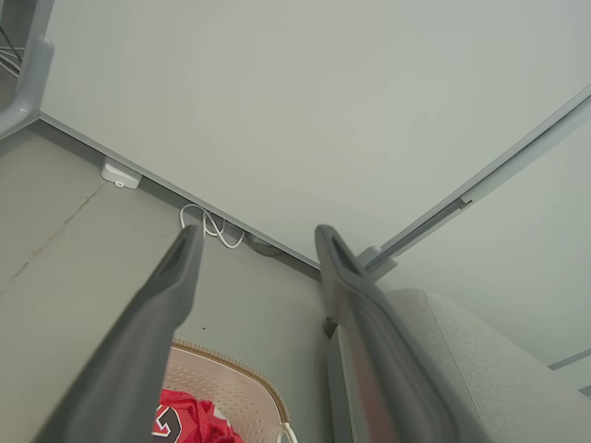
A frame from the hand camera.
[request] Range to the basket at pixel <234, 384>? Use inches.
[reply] 18.8 inches
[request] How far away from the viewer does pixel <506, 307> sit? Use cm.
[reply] 111.9 centimetres
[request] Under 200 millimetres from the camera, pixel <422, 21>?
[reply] no
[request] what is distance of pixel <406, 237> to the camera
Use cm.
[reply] 91.1 centimetres
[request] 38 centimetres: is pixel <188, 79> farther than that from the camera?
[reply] yes
